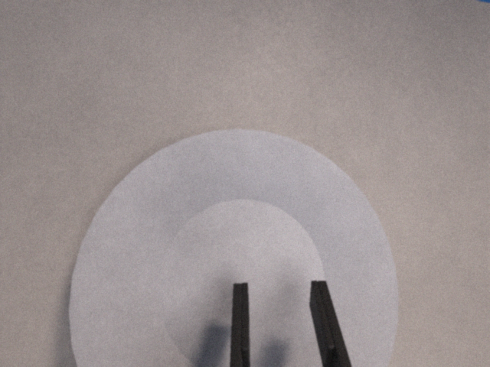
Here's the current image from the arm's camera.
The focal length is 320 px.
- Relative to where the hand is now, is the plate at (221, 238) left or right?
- My answer: left.
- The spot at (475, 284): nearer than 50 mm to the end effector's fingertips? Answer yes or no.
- No
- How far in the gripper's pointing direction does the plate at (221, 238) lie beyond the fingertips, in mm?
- Looks like 24 mm.
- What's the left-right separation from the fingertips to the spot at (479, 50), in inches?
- From here, 6.0 in to the right.
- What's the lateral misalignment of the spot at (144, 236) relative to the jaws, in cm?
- Looks like 5.7 cm to the left.
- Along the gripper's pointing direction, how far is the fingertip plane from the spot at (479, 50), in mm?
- The spot at (479, 50) is 151 mm ahead.
